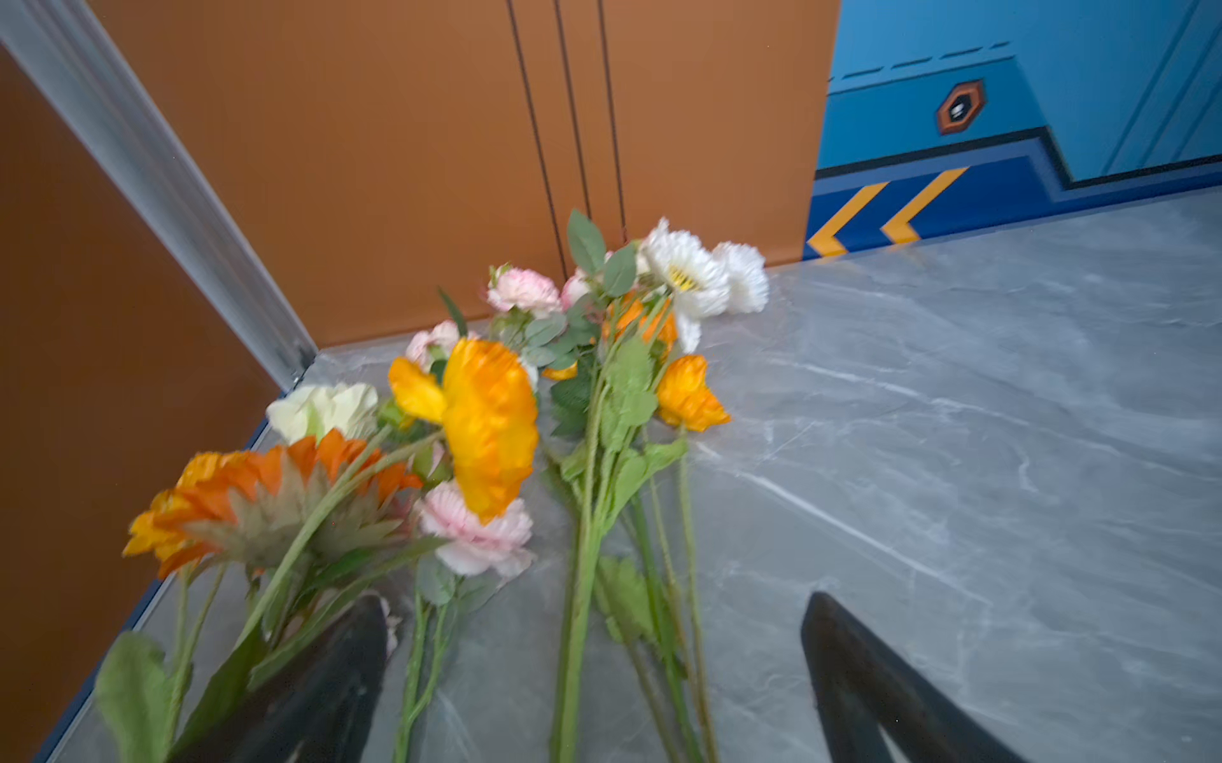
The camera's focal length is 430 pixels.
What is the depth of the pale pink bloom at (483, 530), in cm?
23.8
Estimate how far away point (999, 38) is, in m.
0.387
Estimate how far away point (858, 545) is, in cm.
24.4
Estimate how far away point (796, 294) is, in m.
0.425
